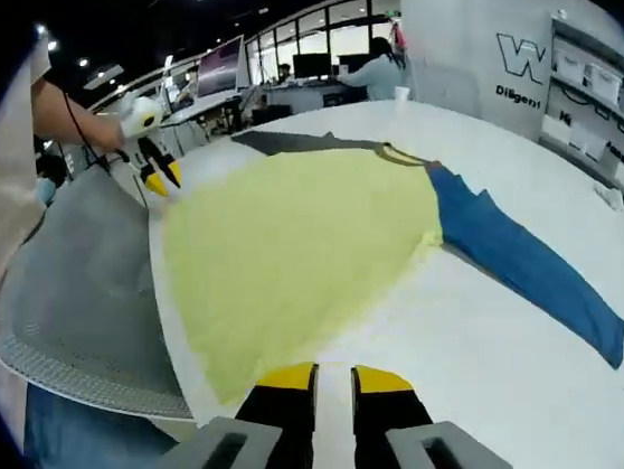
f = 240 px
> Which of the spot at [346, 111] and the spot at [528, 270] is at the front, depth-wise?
The closer one is the spot at [528, 270].
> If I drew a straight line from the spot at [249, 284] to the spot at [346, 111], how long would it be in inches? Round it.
Looks like 31 inches.
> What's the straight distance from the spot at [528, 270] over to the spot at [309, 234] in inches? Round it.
roughly 10 inches
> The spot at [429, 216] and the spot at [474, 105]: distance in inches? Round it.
About 52 inches, straight-line.
